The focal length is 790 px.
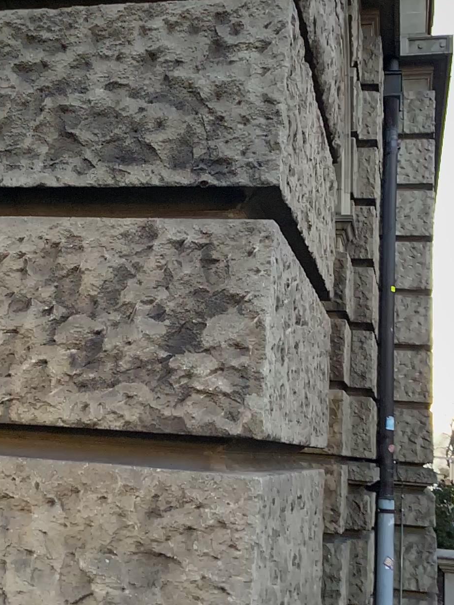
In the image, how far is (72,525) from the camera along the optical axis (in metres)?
1.55

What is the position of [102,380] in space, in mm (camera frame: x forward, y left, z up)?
(1596, 250, -155)

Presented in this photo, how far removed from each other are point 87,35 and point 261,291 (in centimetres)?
72

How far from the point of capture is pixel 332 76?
169 centimetres

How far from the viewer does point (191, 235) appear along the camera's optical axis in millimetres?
1601

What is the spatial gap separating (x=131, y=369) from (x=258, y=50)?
729mm

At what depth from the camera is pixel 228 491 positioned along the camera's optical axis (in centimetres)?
148

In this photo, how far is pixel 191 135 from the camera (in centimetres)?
166

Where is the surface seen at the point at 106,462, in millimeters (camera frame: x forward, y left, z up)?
(1564, 236, -310)

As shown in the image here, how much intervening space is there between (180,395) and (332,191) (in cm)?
57

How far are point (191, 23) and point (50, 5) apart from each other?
384 mm

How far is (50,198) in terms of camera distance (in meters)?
1.79

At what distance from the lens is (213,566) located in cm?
148

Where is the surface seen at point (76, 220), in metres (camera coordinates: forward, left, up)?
(1.69, 0.32, 0.18)

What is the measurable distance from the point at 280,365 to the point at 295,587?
60 centimetres

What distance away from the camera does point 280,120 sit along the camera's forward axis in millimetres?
1665

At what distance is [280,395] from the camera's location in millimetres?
1776
